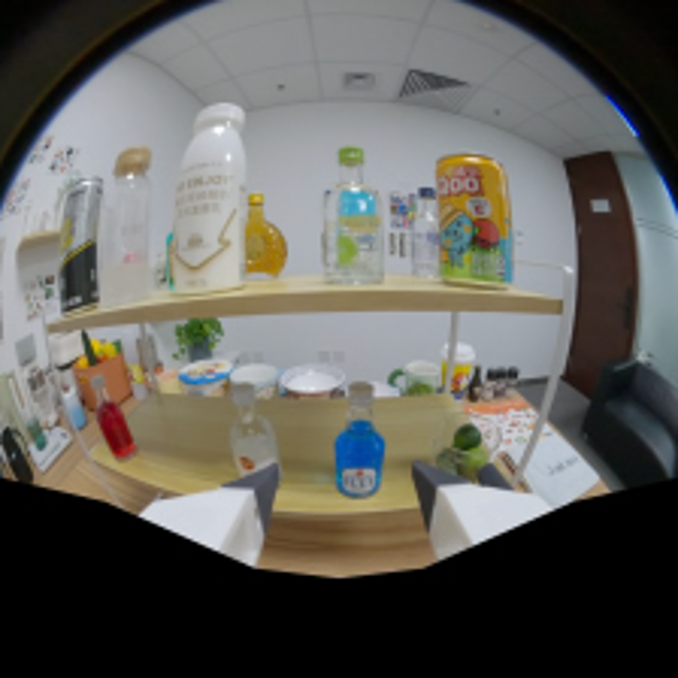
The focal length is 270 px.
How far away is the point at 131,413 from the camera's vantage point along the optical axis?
297mm

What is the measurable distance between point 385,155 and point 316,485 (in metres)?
2.135

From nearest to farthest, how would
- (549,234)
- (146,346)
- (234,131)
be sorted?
(234,131) → (146,346) → (549,234)

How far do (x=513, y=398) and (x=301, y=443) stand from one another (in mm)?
640

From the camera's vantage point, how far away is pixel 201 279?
0.142m

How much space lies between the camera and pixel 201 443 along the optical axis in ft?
0.846

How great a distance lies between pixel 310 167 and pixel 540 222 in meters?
2.104

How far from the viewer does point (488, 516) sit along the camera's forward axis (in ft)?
0.201

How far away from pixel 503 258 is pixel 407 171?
2014mm

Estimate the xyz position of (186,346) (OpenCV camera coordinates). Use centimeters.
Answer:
(-83.5, 3.1, 127.6)

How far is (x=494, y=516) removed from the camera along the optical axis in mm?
60

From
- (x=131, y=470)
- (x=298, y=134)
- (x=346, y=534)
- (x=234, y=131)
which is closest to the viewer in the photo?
(x=234, y=131)

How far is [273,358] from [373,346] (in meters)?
0.806

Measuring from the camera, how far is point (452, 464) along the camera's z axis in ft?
0.591

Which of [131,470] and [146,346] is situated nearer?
[131,470]

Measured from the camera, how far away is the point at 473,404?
2.021ft

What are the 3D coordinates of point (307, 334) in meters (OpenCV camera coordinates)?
(-0.247, -0.049, 2.035)

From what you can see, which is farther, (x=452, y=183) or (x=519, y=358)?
(x=519, y=358)

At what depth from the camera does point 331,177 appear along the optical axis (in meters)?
1.695

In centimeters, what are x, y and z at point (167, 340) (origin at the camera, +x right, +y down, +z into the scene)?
(-105.0, -0.2, 138.1)

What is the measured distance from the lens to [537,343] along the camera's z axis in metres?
2.060

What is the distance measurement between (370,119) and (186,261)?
7.382 ft

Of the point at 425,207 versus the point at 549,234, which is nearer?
the point at 425,207
